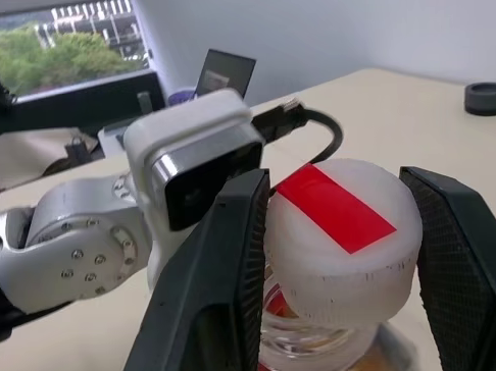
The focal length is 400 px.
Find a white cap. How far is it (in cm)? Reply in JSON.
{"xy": [343, 236], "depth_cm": 8.2}
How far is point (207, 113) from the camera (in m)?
0.162
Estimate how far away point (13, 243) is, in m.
0.217
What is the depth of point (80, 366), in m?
0.301
